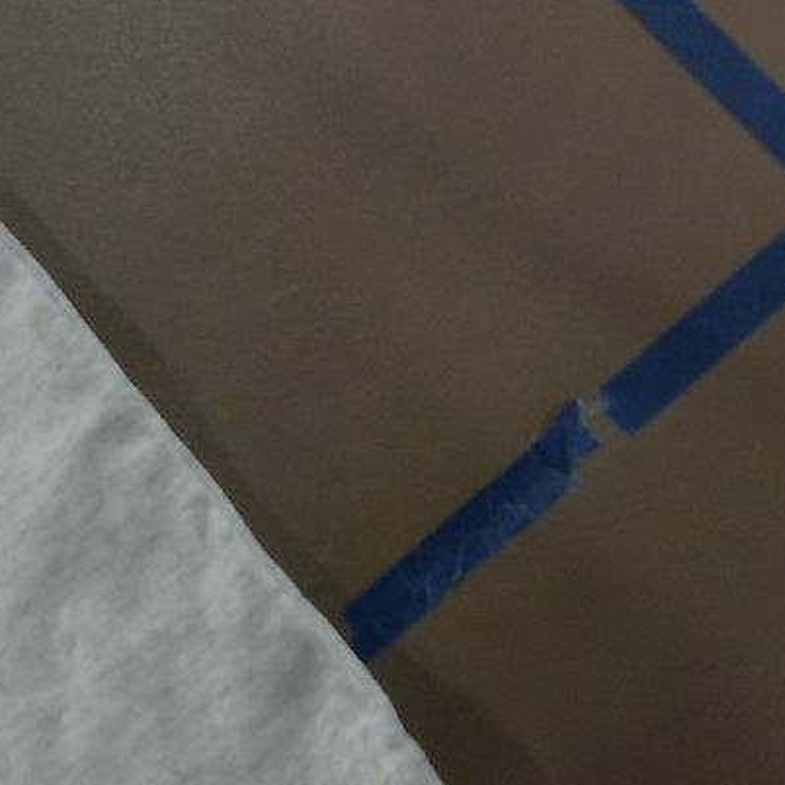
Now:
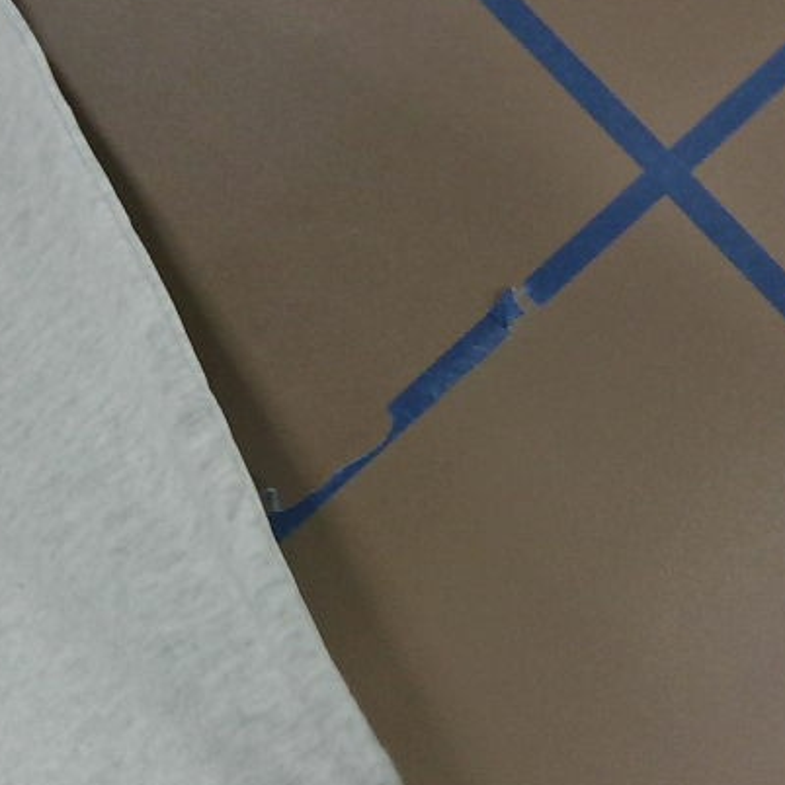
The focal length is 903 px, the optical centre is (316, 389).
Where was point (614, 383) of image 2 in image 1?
[770, 585]
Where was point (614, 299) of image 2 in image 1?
[767, 428]
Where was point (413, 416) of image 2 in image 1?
[392, 631]
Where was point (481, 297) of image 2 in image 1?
[522, 414]
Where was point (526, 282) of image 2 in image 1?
[604, 390]
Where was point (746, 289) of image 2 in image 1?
out of view
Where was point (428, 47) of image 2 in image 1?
out of view
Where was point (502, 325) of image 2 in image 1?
[560, 467]
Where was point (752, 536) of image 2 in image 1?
out of view
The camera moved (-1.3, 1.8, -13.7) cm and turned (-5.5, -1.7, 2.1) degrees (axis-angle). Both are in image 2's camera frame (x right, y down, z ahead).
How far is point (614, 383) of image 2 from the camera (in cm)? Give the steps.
Same point in image 1: (770, 585)
Lens distortion: small
Without the rotation = (770, 585) rotated by (5.5, 1.7, -2.1) degrees = (802, 481)
Shift in x = 802 - 614 = 188 px
Pixels from centre = 802 - 316 = 486 px
Depth = (focal length * move right - pixels from centre * move ahead) / shift = (903 * (-1.3) - 486 * (-13.7)) / 188 = (-1173.9 - (-6658.2)) / 188 = 5484.3 / 188 = 29.2 cm
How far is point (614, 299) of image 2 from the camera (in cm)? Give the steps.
Same point in image 1: (767, 428)
Lens distortion: small
Without the rotation = (767, 428) rotated by (5.5, 1.7, -2.1) degrees = (801, 324)
Shift in x = 801 - 614 = 187 px
Pixels from centre = 801 - 316 = 485 px
Depth = (focal length * move right - pixels from centre * move ahead) / shift = (903 * (-1.3) - 485 * (-13.7)) / 187 = (-1173.9 - (-6644.5)) / 187 = 5470.6 / 187 = 29.3 cm
